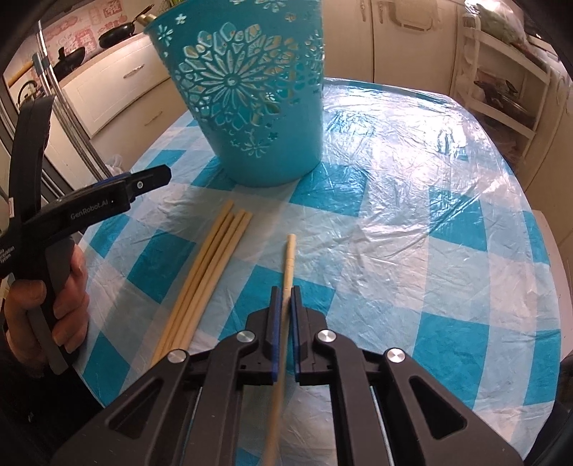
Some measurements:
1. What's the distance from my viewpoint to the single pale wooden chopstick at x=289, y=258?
0.143m
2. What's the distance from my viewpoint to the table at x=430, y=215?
0.142m
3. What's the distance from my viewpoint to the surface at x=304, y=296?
0.129m
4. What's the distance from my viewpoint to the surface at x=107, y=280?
0.159m
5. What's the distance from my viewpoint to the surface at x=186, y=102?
0.122m
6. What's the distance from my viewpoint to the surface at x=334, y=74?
0.817m
